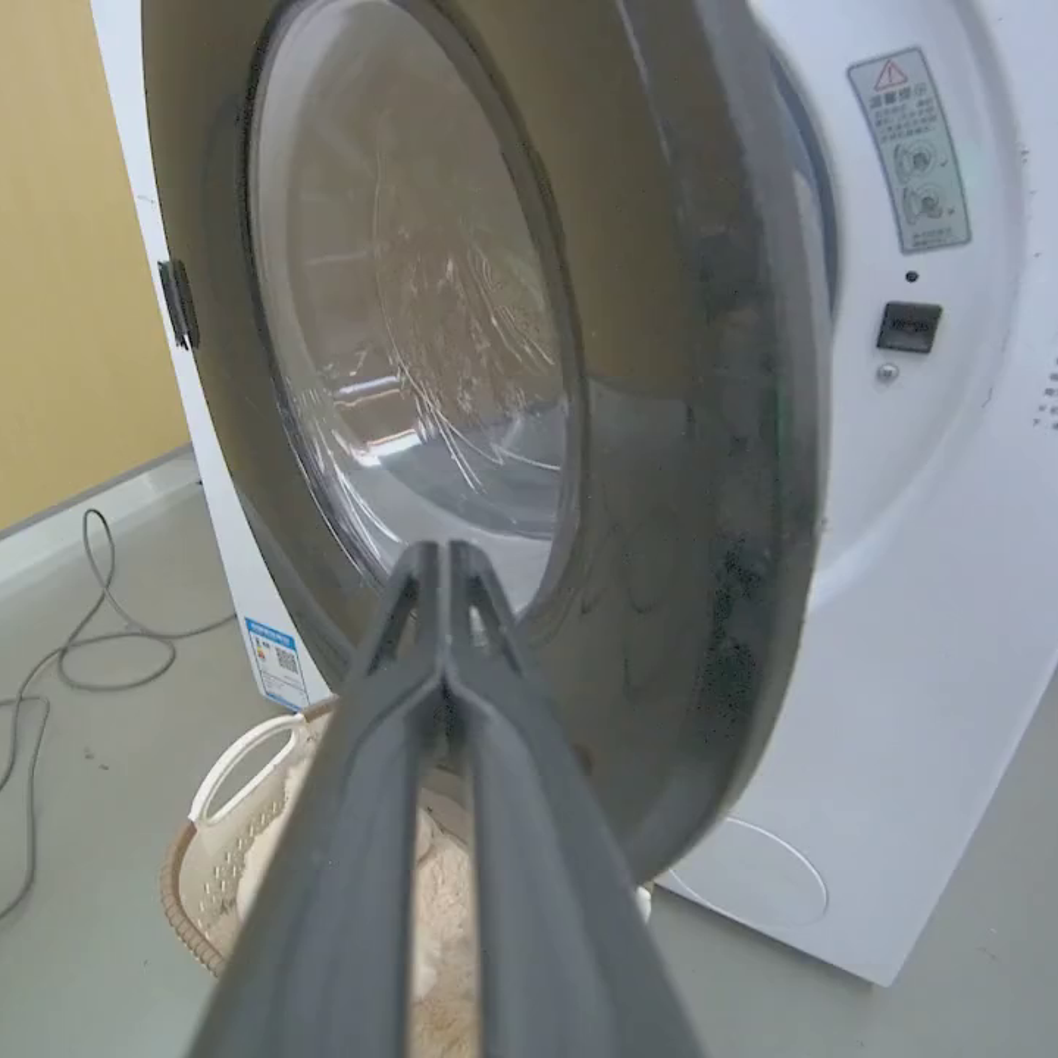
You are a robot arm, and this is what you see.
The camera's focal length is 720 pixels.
1. What does the grey label at (894, 85) measure lengthwise? Answer in meters.
0.083 m
2. Need to know the nearer one: the grey label at (894, 85) or the washing machine at (685, 296).
The washing machine
